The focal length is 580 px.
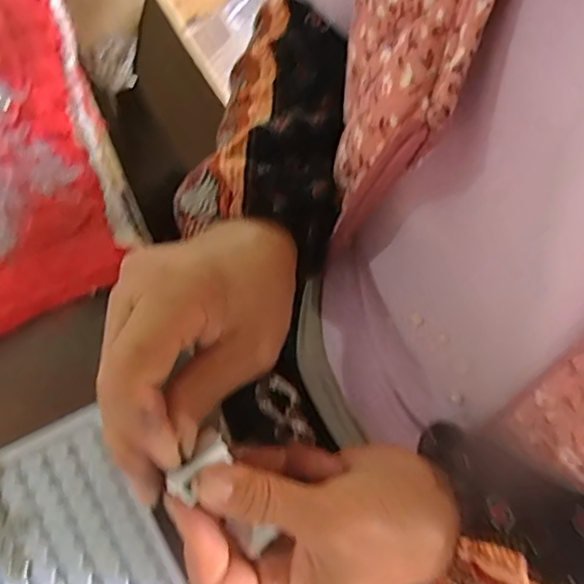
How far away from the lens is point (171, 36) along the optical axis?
0.94 meters

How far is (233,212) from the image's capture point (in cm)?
27.6

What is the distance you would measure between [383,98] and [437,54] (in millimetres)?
25

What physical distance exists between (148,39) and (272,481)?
0.86 m

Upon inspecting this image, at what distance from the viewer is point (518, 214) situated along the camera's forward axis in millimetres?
229

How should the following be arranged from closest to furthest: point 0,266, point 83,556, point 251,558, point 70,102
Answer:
point 251,558, point 83,556, point 0,266, point 70,102

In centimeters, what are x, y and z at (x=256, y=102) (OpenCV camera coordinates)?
(-2.2, -9.7, 32.7)

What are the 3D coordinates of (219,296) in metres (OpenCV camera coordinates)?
(-0.029, 0.003, 0.221)

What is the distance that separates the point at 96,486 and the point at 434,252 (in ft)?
0.69

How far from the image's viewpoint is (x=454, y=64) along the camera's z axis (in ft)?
0.73

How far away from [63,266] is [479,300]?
256 millimetres

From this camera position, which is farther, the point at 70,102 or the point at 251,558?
the point at 70,102

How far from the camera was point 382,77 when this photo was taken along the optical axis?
0.24 meters

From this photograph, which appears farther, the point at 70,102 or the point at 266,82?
the point at 70,102

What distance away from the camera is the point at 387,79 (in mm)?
241

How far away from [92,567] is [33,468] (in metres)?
0.07

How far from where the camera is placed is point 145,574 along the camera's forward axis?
0.28m

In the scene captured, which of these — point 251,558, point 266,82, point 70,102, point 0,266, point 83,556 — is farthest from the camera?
point 70,102

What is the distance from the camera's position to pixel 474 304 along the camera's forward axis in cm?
26.1

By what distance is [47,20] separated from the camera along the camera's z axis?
481 mm

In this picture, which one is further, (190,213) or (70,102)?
(70,102)

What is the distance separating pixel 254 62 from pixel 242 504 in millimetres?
251

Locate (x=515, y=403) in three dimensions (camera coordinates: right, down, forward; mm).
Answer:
(90, 48, 247)
